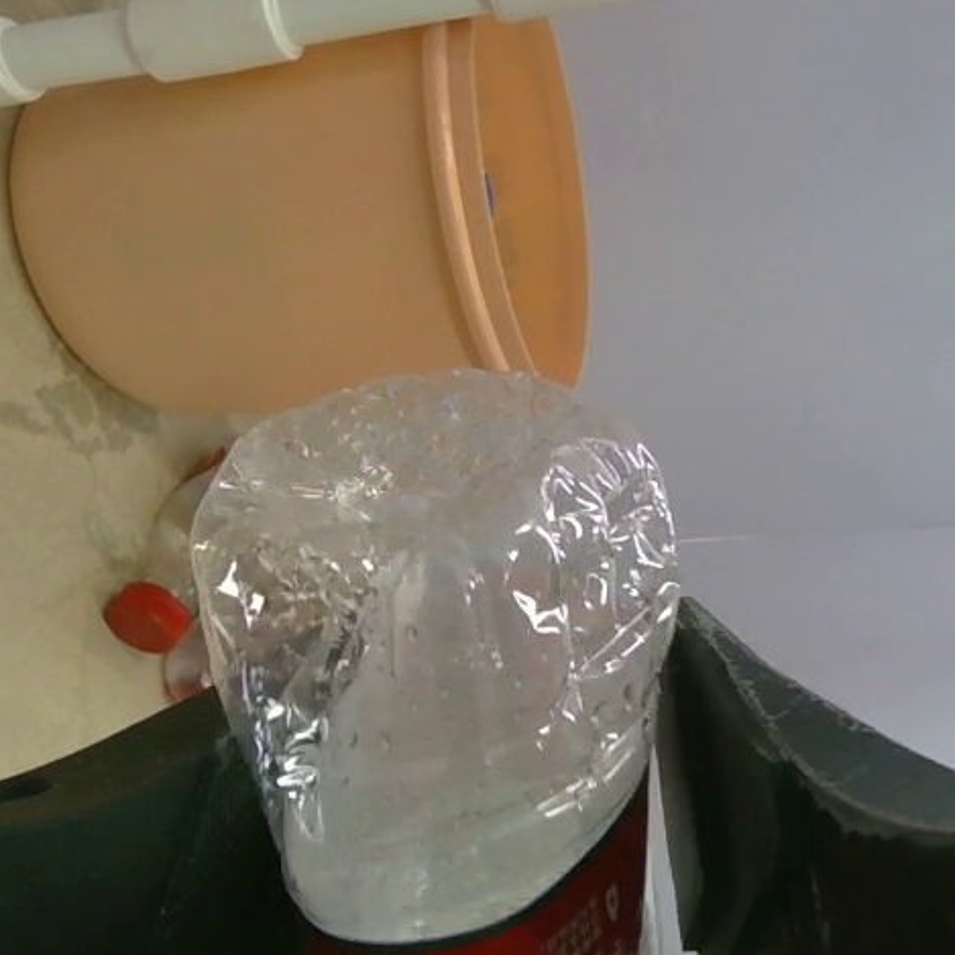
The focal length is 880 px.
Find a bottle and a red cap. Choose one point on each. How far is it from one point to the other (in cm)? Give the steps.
Bottle: pixel (432, 538), depth ≈ 9.6 cm
Red cap: pixel (151, 618), depth ≈ 46.3 cm
Gap across the image ≈ 21.6 cm
Depth gap = 46.3 - 9.6 = 36.7 cm
Distance = sqrt(gap across the image^2 + depth gap^2) = sqrt(21.6^2 + 36.7^2) = 42.6 cm
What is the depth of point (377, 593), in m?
0.09
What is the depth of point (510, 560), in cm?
9.9
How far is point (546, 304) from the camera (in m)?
0.57
